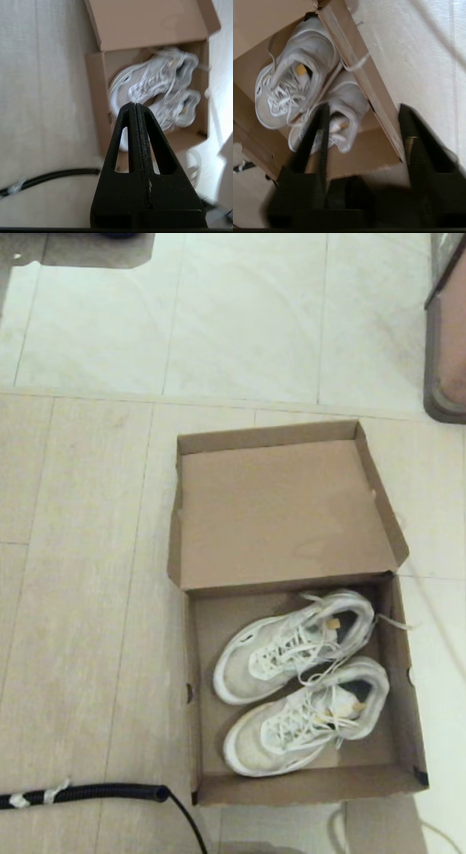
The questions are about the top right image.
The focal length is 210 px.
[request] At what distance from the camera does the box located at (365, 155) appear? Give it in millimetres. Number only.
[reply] 458
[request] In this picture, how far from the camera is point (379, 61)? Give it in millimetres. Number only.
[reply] 445
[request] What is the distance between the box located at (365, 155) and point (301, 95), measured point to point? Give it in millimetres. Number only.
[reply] 193
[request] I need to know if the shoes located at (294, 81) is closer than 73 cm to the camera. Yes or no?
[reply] Yes
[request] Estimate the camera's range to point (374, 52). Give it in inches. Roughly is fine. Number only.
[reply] 17
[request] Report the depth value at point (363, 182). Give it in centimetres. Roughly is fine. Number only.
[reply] 66
